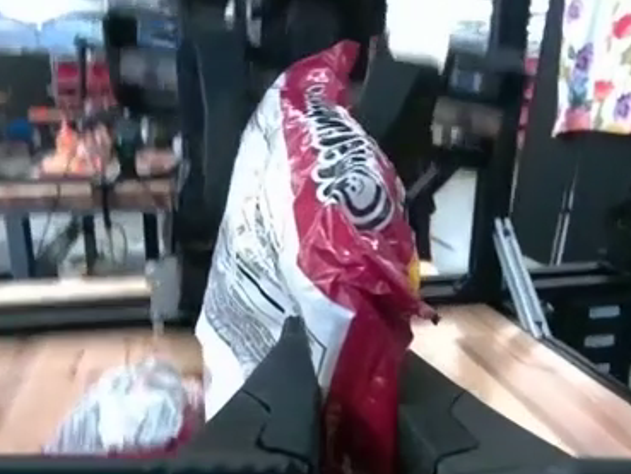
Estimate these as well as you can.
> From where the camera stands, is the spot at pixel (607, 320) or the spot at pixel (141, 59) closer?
The spot at pixel (141, 59)
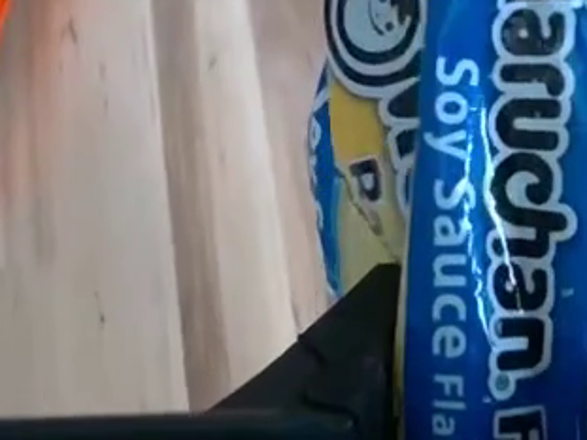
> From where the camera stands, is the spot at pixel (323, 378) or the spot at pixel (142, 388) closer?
The spot at pixel (323, 378)
